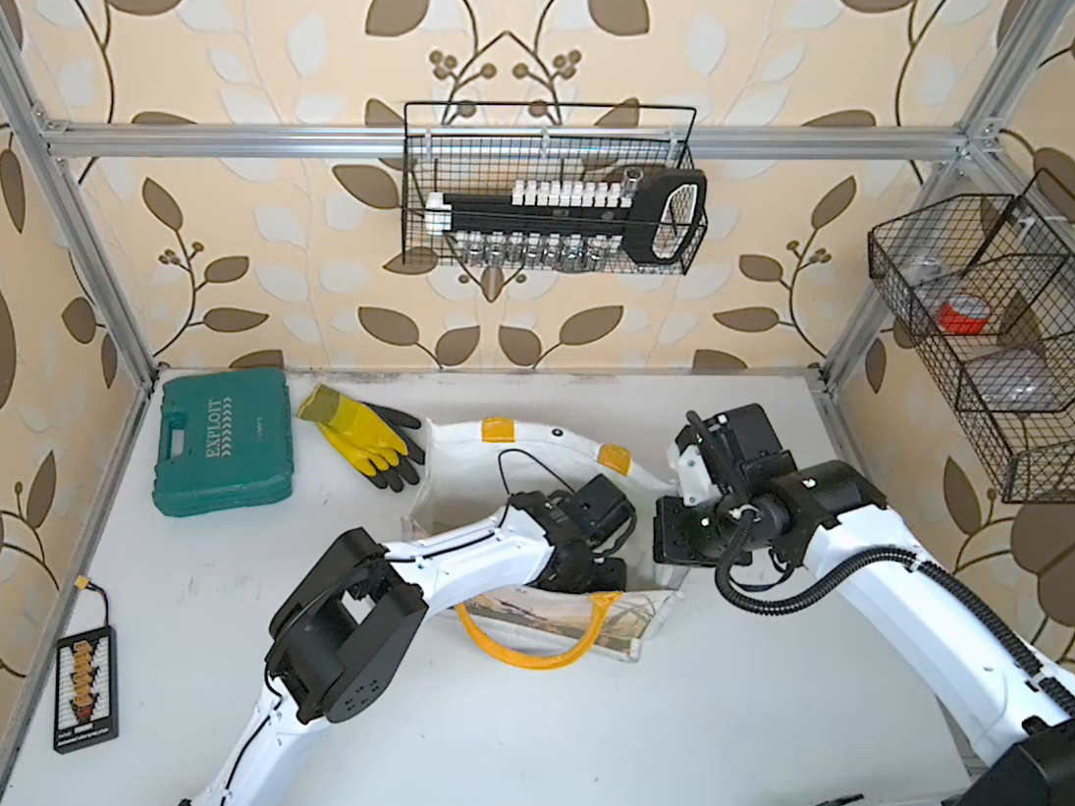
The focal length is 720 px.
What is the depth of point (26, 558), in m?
0.942
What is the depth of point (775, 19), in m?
0.838
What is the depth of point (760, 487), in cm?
58.8
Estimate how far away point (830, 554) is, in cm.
53.8
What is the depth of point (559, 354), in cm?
123.3
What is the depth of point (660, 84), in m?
0.892
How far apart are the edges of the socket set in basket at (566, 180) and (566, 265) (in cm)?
10.4
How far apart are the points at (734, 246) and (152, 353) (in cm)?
95.8
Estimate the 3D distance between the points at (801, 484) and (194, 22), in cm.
82.7
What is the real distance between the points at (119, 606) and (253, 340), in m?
0.477
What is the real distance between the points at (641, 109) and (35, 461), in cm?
91.7
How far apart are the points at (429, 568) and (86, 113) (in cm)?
77.5
